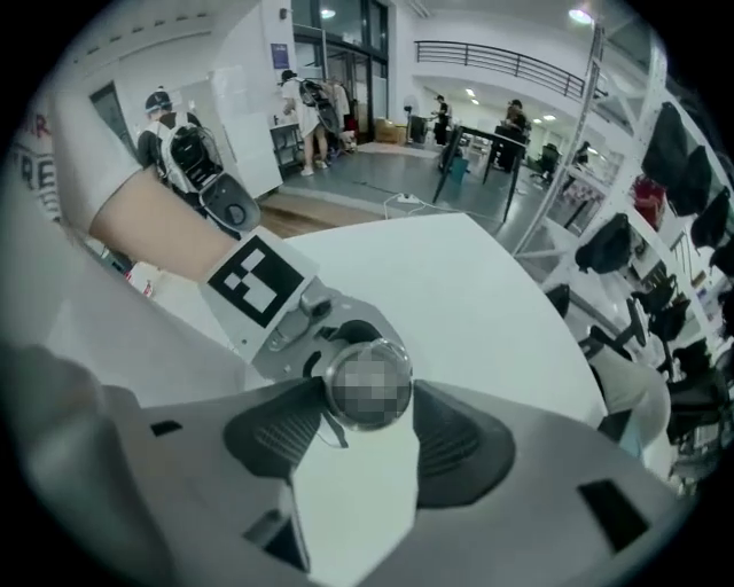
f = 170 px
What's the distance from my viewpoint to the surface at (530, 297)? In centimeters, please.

29.2 cm

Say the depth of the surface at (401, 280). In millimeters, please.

322 mm

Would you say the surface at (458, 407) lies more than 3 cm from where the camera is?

yep

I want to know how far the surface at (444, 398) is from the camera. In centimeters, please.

7.8 cm

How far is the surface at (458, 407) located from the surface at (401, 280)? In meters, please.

0.268 m

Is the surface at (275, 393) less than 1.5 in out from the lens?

nope

